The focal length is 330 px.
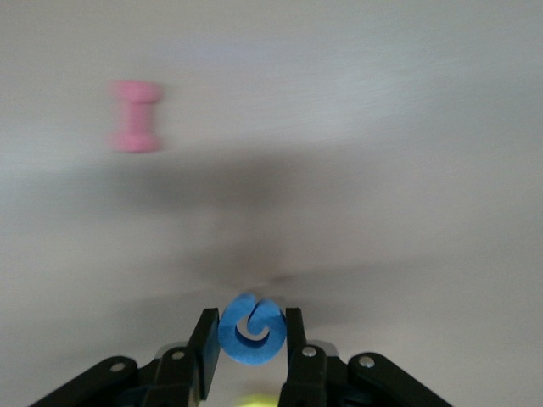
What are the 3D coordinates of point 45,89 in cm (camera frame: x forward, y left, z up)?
(15.0, 10.5, 5.3)

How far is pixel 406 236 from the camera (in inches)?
6.30

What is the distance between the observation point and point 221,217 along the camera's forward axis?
16.0 cm

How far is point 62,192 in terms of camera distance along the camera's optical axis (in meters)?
0.159

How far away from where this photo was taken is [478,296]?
0.165 meters

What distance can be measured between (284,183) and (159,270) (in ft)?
0.252

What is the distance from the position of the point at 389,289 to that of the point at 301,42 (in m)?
0.125

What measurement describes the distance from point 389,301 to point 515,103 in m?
0.110

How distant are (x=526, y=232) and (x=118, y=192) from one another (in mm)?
199

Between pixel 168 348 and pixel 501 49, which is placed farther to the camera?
pixel 168 348

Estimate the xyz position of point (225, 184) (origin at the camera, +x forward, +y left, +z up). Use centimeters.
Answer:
(15.7, 2.3, 1.0)

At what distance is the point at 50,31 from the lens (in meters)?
0.145

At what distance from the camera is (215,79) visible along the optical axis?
14.8cm

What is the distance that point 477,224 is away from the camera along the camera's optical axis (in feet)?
0.519

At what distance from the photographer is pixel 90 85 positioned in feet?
0.489

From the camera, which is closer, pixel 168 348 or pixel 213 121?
pixel 213 121

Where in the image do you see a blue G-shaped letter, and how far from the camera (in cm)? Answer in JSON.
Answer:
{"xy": [250, 329], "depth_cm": 15.2}
